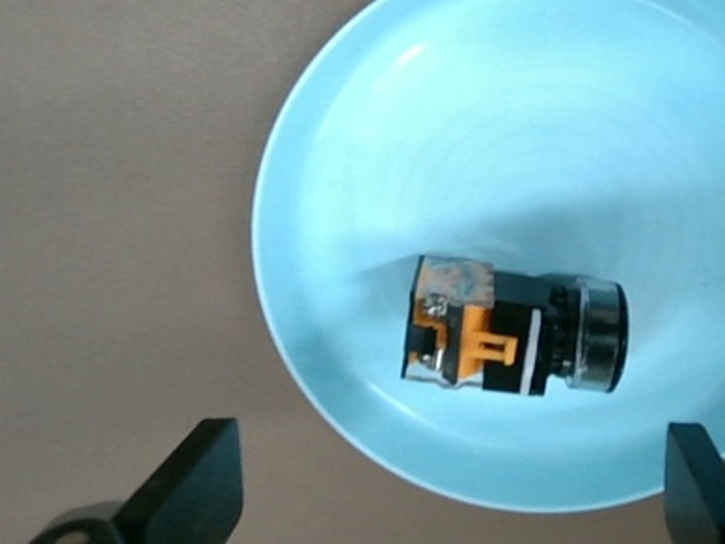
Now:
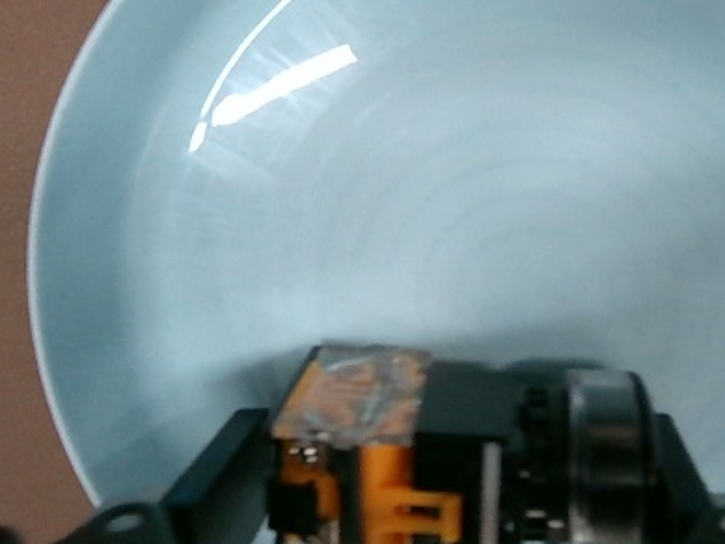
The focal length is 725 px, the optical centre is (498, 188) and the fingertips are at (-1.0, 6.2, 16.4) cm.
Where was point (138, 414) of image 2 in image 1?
[299, 290]
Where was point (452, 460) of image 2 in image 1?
[514, 317]
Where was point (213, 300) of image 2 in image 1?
[349, 221]
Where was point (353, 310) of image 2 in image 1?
[439, 232]
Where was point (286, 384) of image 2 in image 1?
[411, 274]
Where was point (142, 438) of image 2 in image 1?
[302, 304]
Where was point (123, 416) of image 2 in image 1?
[291, 290]
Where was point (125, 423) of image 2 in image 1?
[292, 295]
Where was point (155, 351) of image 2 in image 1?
[310, 251]
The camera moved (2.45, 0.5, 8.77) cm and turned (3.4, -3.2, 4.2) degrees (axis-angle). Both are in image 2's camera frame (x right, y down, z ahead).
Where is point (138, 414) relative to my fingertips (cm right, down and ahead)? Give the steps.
In image 1: (299, 290)
Lens distortion: small
With the camera's turn undone = (299, 290) rotated by (-3.4, 3.2, -4.2) degrees = (350, 345)
Shift in x = 350 - 138 = 212 px
Pixels from centre = 350 - 498 = -148 px
Depth = (focal length * move right - pixels from centre * move ahead) / shift = (725 * 2.45 - (-148) * 8.77) / 212 = (1776.25 - (-1297.96)) / 212 = 3074.21 / 212 = 14.5 cm
Right of the camera = (x - centre x) * depth / focal length = (138 - 498) * 14.5 / 725 = -7.2 cm
Down from the camera = (y - centre y) * depth / focal length = (414 - 188) * 14.5 / 725 = 4.5 cm
From the fingertips = (right, down, depth) - fingertips = (-7.2, 4.5, 14.5) - (-1.0, 6.2, 16.4) = (-6.2, -1.7, -1.9) cm
If I closed now, would that point be between the fingertips? no
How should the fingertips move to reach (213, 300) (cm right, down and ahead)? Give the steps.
In image 1: (349, 221)
Lens distortion: small
With the camera's turn undone = (349, 221) rotated by (-3.4, 3.2, -4.2) degrees = (394, 273)
Shift in x = 394 - 213 = 181 px
Pixels from centre = 394 - 498 = -104 px
Depth = (focal length * move right - pixels from centre * move ahead) / shift = (725 * 2.45 - (-104) * 8.77) / 181 = (1776.25 - (-912.08)) / 181 = 2688.33 / 181 = 14.9 cm
Right of the camera = (x - centre x) * depth / focal length = (213 - 498) * 14.9 / 725 = -5.9 cm
Down from the camera = (y - centre y) * depth / focal length = (300 - 188) * 14.9 / 725 = 2.3 cm
From the fingertips = (right, down, depth) - fingertips = (-5.9, 2.3, 14.9) - (-1.0, 6.2, 16.4) = (-4.9, -3.9, -1.5) cm
If I closed now, would that point be between the fingertips? no
